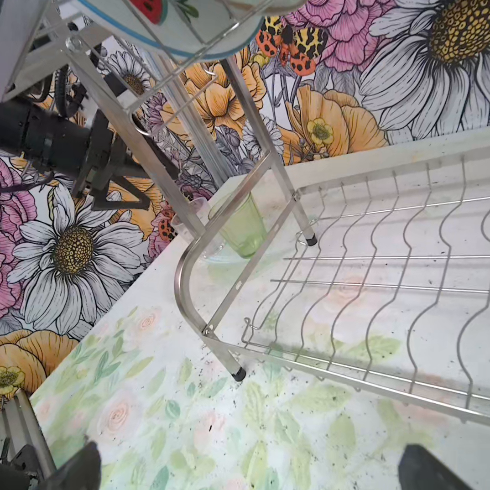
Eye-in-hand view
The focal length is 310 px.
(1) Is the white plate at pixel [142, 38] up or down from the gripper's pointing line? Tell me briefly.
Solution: Move the gripper up.
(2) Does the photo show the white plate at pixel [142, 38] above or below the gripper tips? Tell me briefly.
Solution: The white plate at pixel [142, 38] appears above the gripper tips in the photo.
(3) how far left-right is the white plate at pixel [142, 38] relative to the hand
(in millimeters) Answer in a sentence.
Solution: In the left-right direction, the white plate at pixel [142, 38] is displaced from the claw by 56 millimeters to the left.
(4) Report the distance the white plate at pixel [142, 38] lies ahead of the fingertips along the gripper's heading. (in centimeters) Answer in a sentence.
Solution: Measured along the approach axis, the fingertips are short of the white plate at pixel [142, 38] by 14 centimeters.
